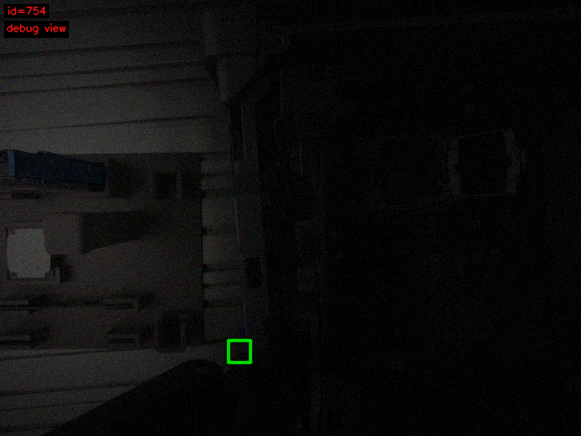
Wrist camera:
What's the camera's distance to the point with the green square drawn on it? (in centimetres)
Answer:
40.8
